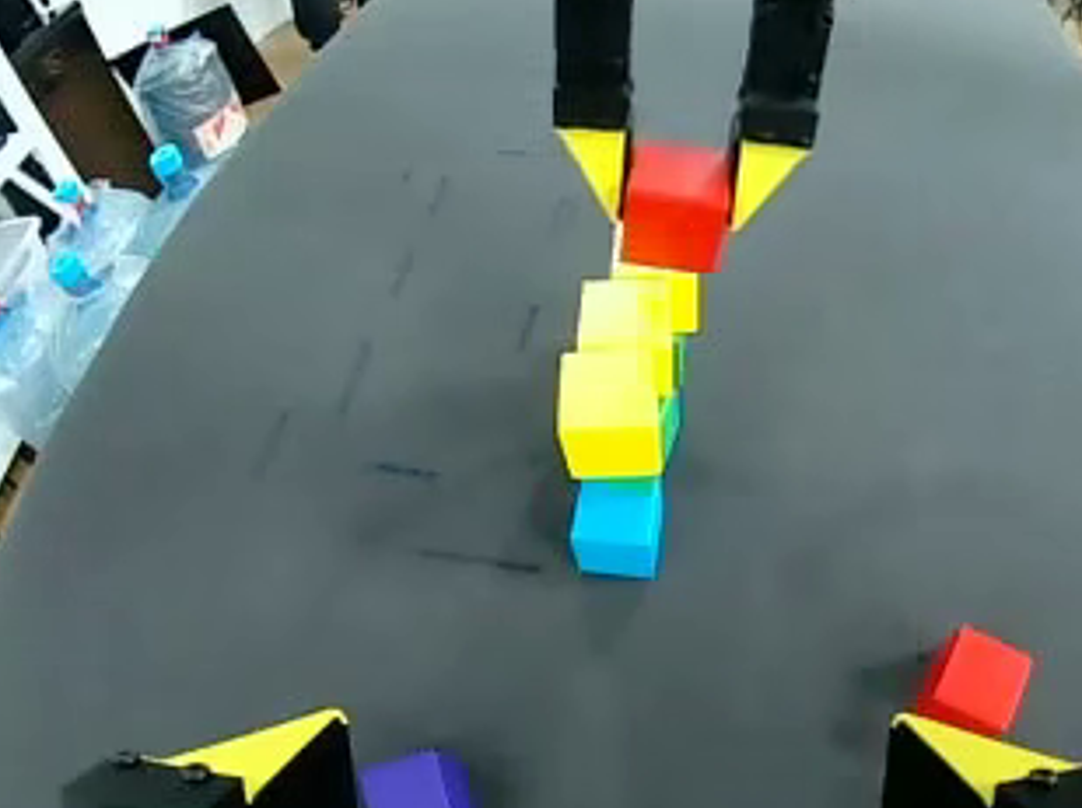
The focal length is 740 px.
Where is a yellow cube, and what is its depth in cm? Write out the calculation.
Location: (607, 407)
Opposite edges: (611, 351), (611, 477)
Apparent size = 477 - 351 = 126 px
Real size ~ 4.0 cm
Depth = focal length * real size / apparent size = 740 * 4.0 / 126 = 23.5 cm
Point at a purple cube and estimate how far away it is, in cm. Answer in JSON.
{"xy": [414, 792], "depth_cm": 22.4}
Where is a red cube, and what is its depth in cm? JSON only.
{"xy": [975, 687], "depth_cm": 22.3}
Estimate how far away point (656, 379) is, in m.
0.235
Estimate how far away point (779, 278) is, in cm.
36.4
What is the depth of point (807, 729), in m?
0.251
